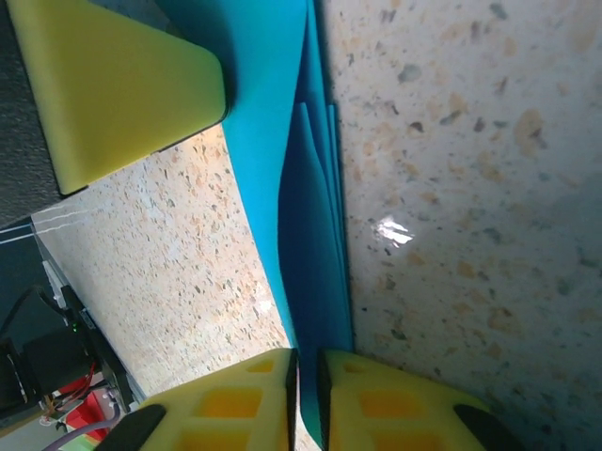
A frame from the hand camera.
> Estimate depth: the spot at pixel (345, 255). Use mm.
79 mm or so.
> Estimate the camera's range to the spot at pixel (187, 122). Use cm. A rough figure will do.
The spot at pixel (187, 122) sits about 8 cm away.
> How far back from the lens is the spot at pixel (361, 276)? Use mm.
That's 79 mm.
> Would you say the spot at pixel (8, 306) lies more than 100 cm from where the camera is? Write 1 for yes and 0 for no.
0
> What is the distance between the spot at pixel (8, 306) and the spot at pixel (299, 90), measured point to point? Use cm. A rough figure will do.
Around 77 cm, point to point.
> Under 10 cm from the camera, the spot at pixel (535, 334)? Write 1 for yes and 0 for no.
1
